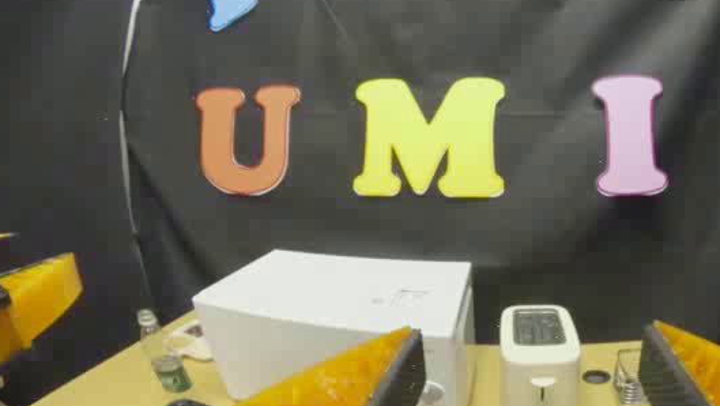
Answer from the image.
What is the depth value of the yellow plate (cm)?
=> The camera can't see the yellow plate from here.
